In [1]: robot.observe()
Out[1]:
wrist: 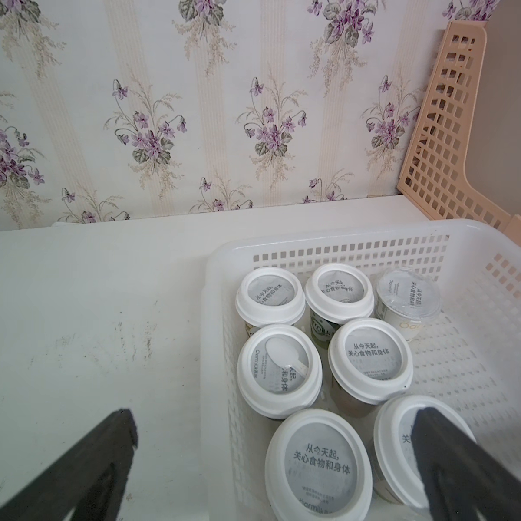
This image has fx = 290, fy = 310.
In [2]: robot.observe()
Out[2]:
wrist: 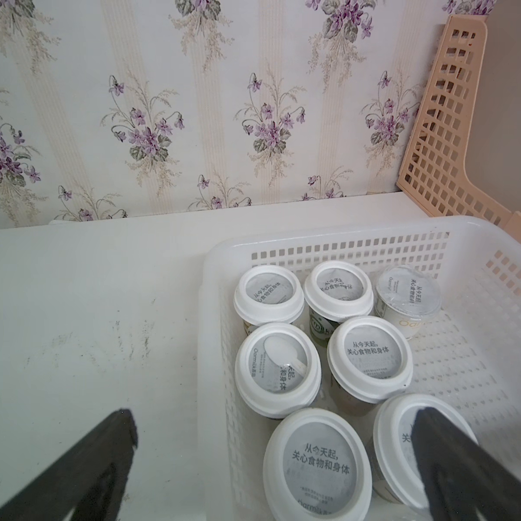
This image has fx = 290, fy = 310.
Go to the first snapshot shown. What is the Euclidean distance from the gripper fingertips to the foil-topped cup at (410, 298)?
273 mm
